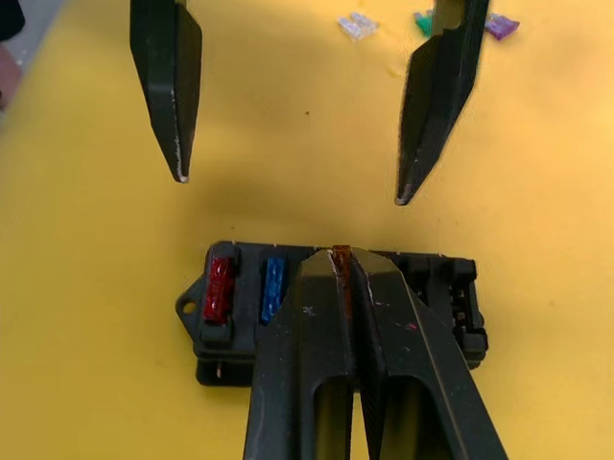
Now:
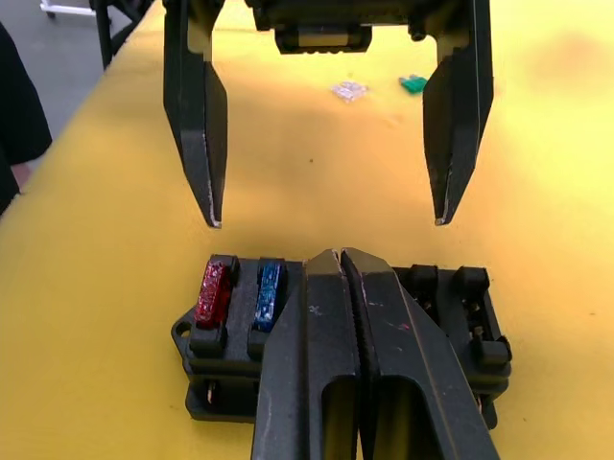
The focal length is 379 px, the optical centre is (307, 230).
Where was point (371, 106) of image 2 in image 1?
[379, 48]
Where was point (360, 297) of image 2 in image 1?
on the gripper
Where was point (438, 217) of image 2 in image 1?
moved
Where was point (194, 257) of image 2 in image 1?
[177, 211]
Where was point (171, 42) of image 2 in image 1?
out of view
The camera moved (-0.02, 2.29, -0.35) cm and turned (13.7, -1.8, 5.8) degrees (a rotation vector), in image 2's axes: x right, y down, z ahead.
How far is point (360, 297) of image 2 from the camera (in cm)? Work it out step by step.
Match in image 1: it moves with the camera, so can't triangulate
Depth by eye ≈ 7.3 cm
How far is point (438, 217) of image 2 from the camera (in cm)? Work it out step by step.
Match in image 1: it moved, so can't triangulate
Depth by eye ≈ 12.5 cm
